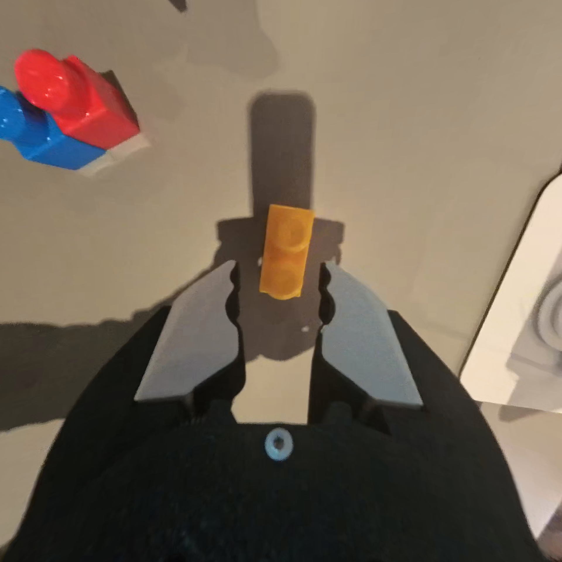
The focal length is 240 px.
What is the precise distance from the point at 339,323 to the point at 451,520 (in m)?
0.05

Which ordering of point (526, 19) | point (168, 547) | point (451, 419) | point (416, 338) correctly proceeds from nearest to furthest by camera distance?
point (168, 547) → point (451, 419) → point (416, 338) → point (526, 19)

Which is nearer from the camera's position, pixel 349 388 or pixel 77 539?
pixel 77 539

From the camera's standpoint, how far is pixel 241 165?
0.19m

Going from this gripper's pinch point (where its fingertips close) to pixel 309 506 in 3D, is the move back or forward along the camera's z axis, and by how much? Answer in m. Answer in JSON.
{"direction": "back", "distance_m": 0.103}

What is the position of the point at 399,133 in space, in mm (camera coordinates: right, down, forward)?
(92, -114, 183)

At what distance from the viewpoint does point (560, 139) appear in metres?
0.19

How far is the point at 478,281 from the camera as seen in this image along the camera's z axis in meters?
0.22

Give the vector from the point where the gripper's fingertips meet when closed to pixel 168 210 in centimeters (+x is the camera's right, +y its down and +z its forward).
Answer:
(-9.3, -4.9, 5.2)

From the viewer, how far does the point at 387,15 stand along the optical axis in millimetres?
164

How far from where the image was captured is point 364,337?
80mm

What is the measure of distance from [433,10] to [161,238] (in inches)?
10.24

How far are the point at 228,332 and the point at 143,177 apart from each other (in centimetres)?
17.3

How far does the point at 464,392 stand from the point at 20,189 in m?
0.30

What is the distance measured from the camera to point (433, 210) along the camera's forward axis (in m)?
0.20

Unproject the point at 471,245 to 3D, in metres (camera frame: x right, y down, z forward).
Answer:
(0.167, -0.031, 0.207)

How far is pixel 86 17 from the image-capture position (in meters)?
0.16

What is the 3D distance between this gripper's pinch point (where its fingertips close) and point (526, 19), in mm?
246

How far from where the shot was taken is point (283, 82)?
0.568ft

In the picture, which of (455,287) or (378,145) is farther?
(455,287)

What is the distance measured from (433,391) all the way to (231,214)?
0.18m

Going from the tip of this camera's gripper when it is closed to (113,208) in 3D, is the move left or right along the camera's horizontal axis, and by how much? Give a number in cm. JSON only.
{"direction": "left", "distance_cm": 13.8}

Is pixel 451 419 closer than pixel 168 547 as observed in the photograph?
No

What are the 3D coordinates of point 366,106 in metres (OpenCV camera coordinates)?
(0.064, -0.132, 0.178)

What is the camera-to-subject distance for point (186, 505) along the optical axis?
4.1 cm

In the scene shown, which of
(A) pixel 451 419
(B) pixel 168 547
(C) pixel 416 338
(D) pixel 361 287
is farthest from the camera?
(D) pixel 361 287

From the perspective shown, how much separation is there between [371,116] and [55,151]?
222 mm
